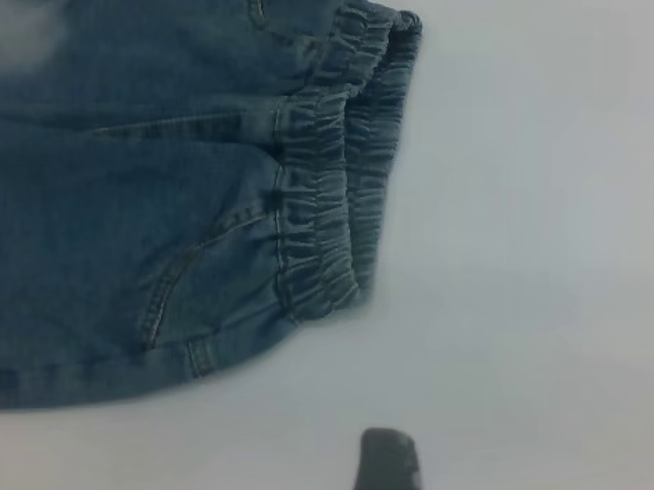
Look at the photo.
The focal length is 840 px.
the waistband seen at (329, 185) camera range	20.0 inches.
